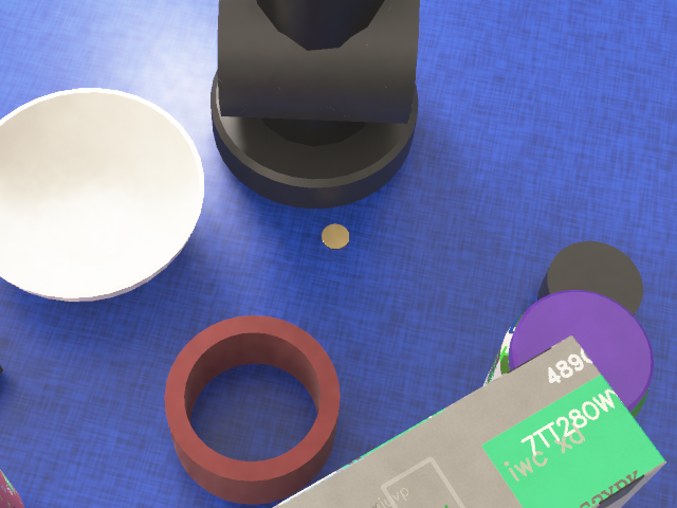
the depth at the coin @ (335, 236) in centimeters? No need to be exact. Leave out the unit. 74
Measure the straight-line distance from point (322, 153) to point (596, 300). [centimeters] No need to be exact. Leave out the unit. 21
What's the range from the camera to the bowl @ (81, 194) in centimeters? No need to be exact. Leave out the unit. 75
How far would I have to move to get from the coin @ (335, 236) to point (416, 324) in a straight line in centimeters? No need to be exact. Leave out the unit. 8
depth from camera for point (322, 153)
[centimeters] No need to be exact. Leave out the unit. 73
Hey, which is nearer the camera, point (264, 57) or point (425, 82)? point (264, 57)
